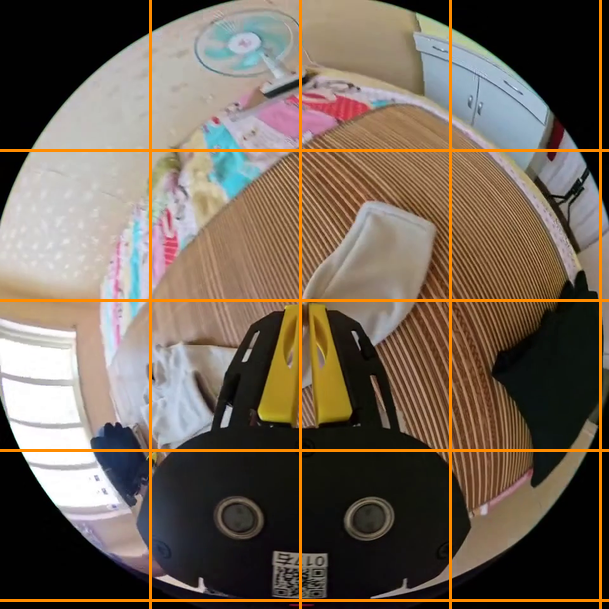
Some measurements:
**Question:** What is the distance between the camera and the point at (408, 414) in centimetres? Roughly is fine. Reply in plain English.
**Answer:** The camera is 18 centimeters from the point at (408, 414).

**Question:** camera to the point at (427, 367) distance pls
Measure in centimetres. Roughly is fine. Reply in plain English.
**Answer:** Somewhere near 18 centimeters.

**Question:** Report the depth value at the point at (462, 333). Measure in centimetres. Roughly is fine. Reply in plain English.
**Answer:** Its depth is about 17 centimeters.

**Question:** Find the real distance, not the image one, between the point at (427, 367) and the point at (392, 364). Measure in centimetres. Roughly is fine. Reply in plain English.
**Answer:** ~5 centimeters

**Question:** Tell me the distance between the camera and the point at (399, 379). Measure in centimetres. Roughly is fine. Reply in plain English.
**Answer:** Around 19 centimeters.

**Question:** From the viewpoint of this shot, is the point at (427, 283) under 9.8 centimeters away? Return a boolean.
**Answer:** False

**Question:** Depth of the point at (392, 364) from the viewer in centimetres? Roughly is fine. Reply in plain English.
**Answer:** Close to 19 centimeters.

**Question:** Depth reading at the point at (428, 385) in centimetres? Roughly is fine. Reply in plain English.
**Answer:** I'd estimate 17 centimeters.

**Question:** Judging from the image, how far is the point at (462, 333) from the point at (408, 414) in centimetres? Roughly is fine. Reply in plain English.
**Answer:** Looks like 12 centimeters.

